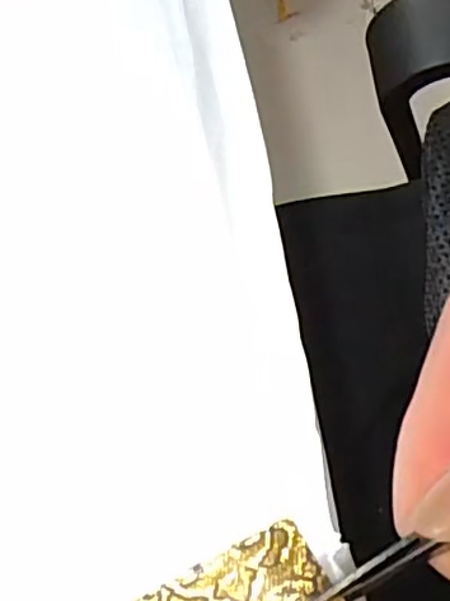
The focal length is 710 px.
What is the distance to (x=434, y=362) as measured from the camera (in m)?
0.15

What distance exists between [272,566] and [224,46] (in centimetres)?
17.3

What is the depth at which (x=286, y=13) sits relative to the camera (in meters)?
1.14

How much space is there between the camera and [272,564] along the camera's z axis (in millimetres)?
131

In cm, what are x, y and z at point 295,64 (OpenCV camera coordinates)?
(11.0, -37.2, 113.2)

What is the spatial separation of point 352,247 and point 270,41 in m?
0.85

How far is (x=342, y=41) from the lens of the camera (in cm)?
111.1

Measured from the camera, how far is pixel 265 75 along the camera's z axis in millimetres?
1138

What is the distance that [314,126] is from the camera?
3.733 ft

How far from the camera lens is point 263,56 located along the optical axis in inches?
44.76

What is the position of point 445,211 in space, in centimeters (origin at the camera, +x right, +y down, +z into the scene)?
(8.4, -3.4, 27.5)

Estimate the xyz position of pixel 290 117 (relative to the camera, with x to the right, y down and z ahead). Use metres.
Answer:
(0.103, -0.290, 1.136)

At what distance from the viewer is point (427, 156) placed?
0.952 feet

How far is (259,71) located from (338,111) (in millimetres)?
141

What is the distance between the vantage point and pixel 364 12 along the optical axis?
1.11 meters
